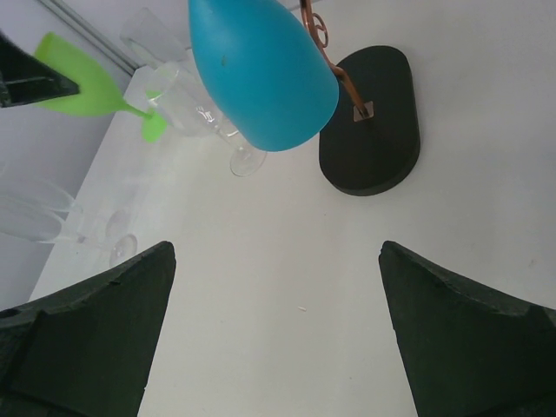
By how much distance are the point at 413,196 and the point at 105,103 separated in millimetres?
412

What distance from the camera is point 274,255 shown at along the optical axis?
0.430 meters

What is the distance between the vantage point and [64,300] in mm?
84

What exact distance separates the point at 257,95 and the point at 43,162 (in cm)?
79.8

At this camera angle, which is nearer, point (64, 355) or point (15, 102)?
point (64, 355)

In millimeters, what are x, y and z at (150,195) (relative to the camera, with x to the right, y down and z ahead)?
(-242, -23, 630)

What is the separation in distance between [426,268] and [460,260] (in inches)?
9.62

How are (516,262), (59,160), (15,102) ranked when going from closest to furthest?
(516,262), (15,102), (59,160)

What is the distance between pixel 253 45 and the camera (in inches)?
7.46

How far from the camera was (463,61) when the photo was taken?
0.397 metres

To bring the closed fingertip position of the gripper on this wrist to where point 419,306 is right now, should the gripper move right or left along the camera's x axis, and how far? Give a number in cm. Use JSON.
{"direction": "right", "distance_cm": 4.6}

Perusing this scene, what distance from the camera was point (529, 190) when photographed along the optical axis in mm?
308

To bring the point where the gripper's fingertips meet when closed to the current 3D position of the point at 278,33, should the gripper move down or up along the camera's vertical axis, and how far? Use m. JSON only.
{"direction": "up", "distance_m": 0.117}

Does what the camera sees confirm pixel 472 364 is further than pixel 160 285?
No

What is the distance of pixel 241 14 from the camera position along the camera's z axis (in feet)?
0.604

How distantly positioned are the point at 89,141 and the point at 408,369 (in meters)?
0.960

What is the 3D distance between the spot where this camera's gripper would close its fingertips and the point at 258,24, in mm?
125

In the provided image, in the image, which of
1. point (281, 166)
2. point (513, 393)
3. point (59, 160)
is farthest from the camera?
point (59, 160)

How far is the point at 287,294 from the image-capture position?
39.8 centimetres

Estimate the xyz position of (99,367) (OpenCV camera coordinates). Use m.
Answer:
(-0.047, 0.041, 0.086)

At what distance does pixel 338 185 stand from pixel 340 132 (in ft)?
0.247

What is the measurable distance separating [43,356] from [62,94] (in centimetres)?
43.5

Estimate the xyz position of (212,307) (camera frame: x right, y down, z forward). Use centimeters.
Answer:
(-9.1, 13.1, 44.9)

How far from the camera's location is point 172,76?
0.381 meters

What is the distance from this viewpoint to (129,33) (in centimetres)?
42.1

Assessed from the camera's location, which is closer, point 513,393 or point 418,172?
point 513,393

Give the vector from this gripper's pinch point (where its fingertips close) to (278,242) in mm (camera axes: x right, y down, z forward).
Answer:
(-1, 27, 284)
